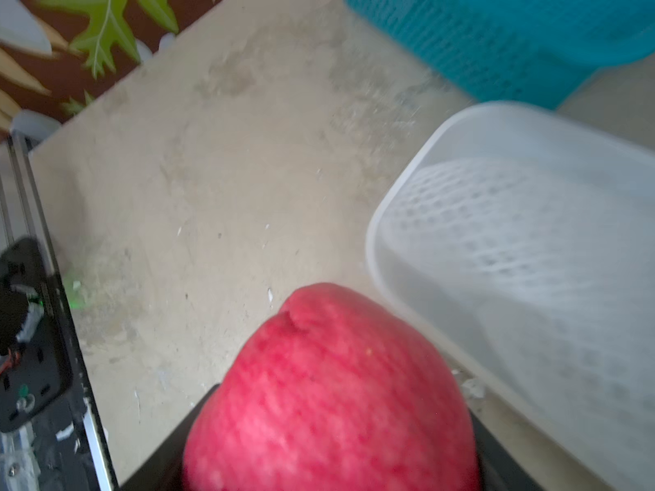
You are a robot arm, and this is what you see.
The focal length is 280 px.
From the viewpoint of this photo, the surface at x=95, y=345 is twenty-eight centimetres away.
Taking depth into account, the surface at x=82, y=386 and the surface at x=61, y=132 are thirty-five centimetres apart.
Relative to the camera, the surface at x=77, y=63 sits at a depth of forty-two centimetres.
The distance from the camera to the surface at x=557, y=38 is sixteen centimetres.
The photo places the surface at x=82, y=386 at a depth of twenty-seven centimetres.
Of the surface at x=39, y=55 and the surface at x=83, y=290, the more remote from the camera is the surface at x=39, y=55.
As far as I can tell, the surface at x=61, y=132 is forty-one centimetres from the camera.
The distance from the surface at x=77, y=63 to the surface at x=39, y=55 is four centimetres.
